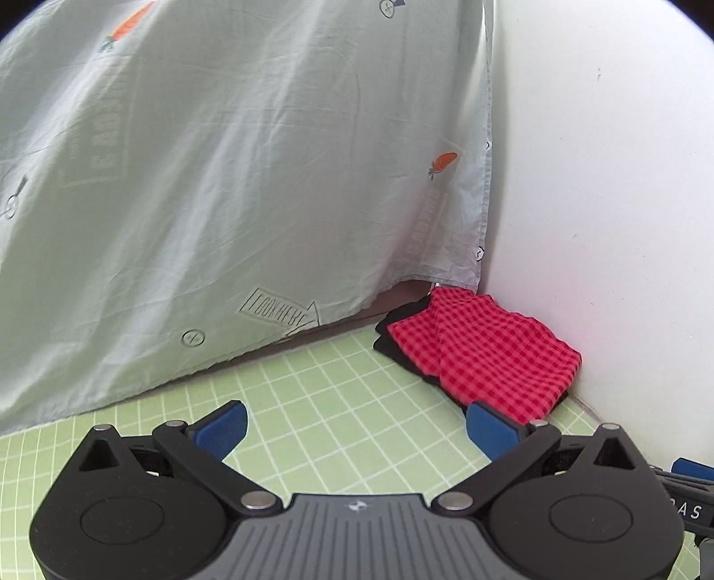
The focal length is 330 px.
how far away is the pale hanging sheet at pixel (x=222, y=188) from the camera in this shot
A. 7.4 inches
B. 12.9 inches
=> B
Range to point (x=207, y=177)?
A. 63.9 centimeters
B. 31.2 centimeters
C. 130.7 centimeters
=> B
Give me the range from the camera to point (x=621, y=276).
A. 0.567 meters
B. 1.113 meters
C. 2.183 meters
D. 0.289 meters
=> D
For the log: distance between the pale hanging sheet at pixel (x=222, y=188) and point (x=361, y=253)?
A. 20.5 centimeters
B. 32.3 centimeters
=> A
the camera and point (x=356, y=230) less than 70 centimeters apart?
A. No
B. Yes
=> B
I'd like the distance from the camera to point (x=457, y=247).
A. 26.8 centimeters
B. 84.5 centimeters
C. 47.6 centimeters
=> C
